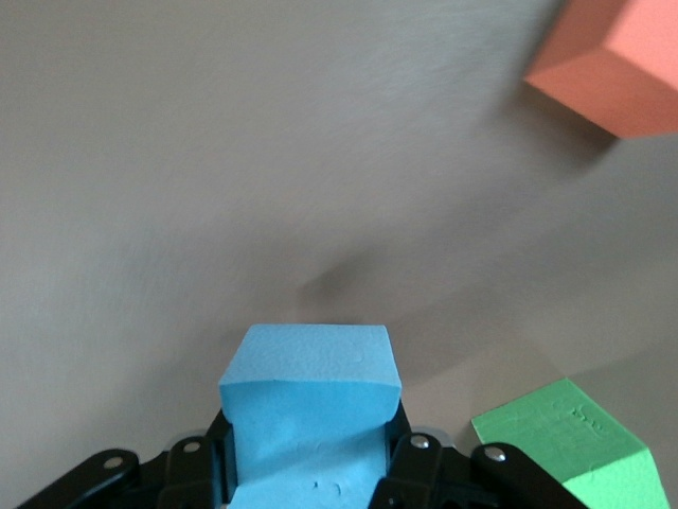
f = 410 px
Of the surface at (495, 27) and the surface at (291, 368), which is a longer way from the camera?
My answer is the surface at (495, 27).
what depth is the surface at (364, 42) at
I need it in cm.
Its depth is about 19.3 centimeters.
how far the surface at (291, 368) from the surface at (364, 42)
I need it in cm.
It comes to 15.3 centimeters.
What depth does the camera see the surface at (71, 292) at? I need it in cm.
Estimated at 21.0 centimeters.
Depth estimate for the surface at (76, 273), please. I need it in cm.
The surface at (76, 273) sits about 20.8 centimeters away.
